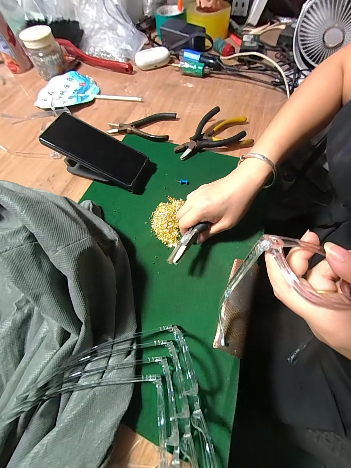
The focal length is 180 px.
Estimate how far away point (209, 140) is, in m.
0.35
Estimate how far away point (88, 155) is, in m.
0.31
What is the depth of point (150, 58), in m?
0.49
